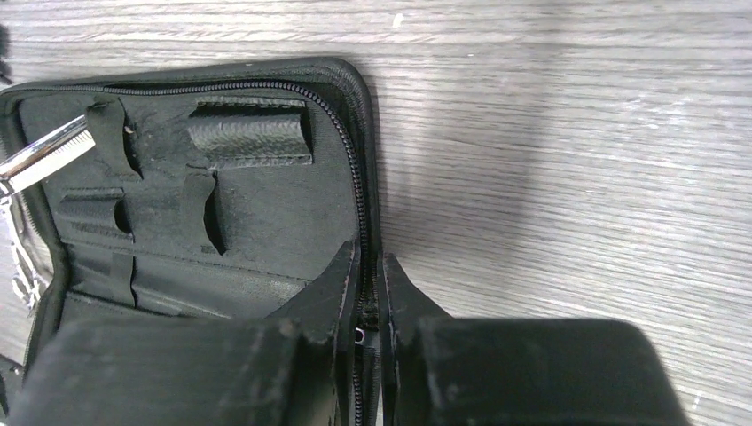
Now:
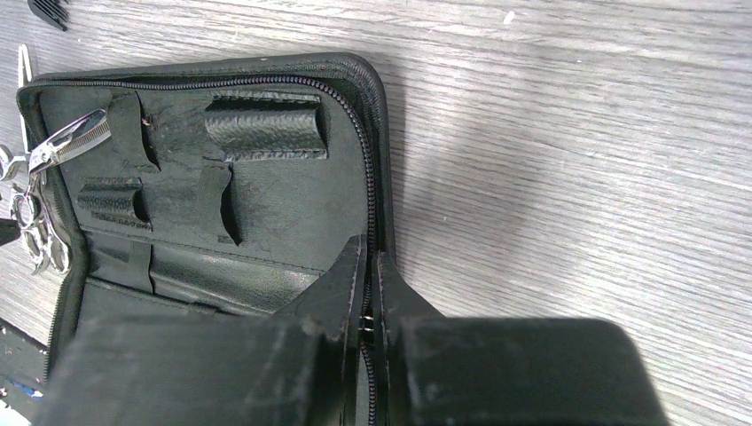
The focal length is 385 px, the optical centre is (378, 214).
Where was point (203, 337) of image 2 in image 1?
on the gripper
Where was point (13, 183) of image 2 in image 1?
out of view
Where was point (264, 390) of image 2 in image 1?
on the gripper
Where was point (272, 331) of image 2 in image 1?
on the gripper
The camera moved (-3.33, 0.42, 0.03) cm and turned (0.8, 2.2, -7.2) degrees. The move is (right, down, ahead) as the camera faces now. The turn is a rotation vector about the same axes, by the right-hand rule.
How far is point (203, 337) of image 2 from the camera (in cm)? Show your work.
Match in image 1: it moves with the camera, so can't triangulate
Estimated depth: about 3.3 cm
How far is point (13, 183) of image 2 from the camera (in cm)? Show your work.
Match in image 1: out of view, so can't triangulate
Estimated depth: about 26.2 cm
